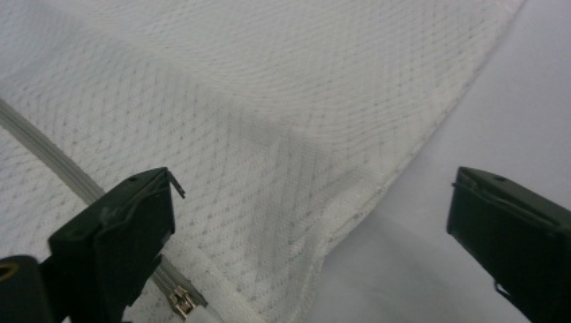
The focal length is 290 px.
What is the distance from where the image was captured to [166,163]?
0.502 feet

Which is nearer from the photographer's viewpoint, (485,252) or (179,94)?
(485,252)

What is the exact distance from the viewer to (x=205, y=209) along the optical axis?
0.140 metres

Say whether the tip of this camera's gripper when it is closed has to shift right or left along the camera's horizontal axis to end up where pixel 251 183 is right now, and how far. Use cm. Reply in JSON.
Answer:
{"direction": "left", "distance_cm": 2.5}

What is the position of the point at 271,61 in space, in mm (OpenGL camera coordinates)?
(-8, 62, -180)

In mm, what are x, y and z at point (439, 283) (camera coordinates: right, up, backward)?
(62, -49, -117)

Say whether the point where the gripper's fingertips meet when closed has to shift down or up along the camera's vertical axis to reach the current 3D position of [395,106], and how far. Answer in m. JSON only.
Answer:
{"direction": "up", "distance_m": 0.036}

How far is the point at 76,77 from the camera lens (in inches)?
7.25

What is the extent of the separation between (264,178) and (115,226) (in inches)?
3.34

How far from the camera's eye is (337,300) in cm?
11.8

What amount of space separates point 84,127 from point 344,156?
0.481 feet

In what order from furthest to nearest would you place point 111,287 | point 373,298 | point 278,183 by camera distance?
point 278,183, point 373,298, point 111,287

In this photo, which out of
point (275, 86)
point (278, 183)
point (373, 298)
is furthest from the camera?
point (275, 86)

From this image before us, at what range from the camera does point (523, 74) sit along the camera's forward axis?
0.159 metres

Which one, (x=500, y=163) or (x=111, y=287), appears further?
(x=500, y=163)

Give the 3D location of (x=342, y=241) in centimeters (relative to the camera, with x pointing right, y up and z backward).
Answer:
(2.5, -3.5, -12.8)

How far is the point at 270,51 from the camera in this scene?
0.184 m

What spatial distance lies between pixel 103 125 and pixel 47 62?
0.074 meters

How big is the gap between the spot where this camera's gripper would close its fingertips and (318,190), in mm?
27

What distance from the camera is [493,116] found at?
0.488 feet

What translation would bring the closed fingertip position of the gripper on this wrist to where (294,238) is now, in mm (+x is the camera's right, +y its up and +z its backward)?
(-5, -28, -17)

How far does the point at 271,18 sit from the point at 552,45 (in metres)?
0.168

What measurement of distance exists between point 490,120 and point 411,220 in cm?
7.0

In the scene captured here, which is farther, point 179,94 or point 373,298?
point 179,94

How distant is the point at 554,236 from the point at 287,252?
90 mm

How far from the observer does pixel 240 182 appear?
14.4 cm

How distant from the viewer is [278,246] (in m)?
0.129
